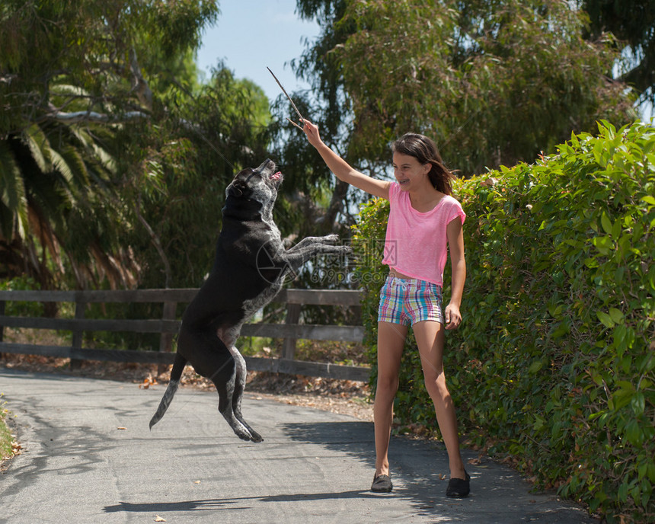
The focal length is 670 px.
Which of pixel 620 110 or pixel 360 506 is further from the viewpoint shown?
pixel 620 110

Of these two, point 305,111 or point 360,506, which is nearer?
point 360,506

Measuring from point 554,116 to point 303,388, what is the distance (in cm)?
691

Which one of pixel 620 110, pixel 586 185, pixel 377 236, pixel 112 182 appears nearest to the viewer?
pixel 586 185

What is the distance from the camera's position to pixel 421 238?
4059 millimetres

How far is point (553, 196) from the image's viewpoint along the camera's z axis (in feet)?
12.4

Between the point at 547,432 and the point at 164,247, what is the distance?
9.27 m

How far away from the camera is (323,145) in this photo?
407 centimetres

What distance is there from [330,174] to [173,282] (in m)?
3.82

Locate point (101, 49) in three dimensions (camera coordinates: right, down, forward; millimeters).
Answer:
(-4527, -4268, 13383)

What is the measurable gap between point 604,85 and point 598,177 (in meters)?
10.2

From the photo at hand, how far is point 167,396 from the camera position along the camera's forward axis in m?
3.70

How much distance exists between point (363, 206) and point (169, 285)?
5626mm

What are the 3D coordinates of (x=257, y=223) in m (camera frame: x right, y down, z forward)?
(-0.35, -0.19, 3.36)

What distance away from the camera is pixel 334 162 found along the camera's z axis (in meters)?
4.27

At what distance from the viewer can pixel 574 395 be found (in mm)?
3646

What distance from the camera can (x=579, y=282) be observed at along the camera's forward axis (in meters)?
3.43

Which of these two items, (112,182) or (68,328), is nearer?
(68,328)

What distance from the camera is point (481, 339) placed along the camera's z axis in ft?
15.9

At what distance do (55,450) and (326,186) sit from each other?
29.9ft

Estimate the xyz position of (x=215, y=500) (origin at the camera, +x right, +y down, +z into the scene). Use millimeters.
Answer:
(-667, 1427, 3990)

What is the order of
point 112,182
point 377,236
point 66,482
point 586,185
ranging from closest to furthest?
point 586,185 < point 66,482 < point 377,236 < point 112,182

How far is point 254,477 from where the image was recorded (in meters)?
4.53
